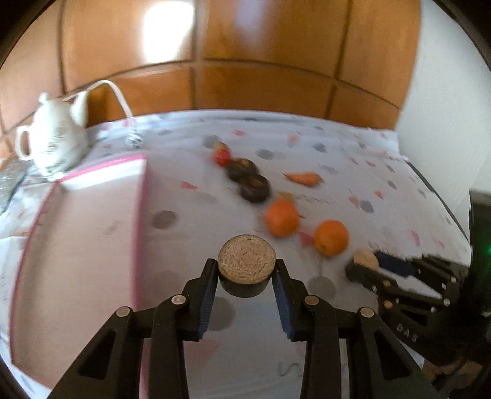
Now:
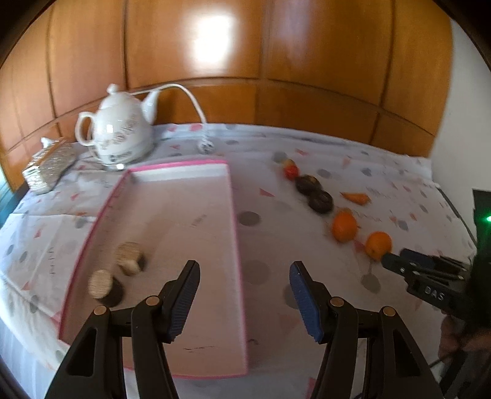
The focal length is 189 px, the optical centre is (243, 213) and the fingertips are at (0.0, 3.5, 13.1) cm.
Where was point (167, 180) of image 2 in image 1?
[91, 186]
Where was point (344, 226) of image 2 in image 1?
[281, 217]
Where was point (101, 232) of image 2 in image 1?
[35, 252]
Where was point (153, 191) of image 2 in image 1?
[78, 201]
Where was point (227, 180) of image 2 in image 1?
[142, 177]
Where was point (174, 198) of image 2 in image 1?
[94, 206]
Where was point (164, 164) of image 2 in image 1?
[87, 169]
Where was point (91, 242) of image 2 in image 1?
[25, 265]
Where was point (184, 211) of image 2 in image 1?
[101, 219]
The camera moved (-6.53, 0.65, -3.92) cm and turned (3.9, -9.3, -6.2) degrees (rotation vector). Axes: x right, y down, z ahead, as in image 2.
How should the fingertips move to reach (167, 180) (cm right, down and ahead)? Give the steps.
In image 1: (91, 186)
Lens distortion: too large to triangulate
Depth ≈ 30.8 cm
Right of the camera ≈ -13.3 cm
Down from the camera ≈ -5.8 cm
Offset = (right, down, depth) - fingertips = (-13.3, -5.8, 30.8) - (0.0, 3.5, 13.1) = (-13.3, -9.3, 17.7) cm
If I closed now, would that point be between the fingertips? no
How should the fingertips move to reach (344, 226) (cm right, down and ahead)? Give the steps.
In image 1: (281, 217)
Lens distortion: too large to triangulate
Depth ≈ 21.9 cm
Right of the camera ≈ 13.1 cm
Down from the camera ≈ 1.7 cm
Offset = (right, down, depth) - fingertips = (13.1, 1.7, 21.9) - (0.0, 3.5, 13.1) = (13.1, -1.8, 8.8) cm
If I closed now, would that point be between the fingertips? no
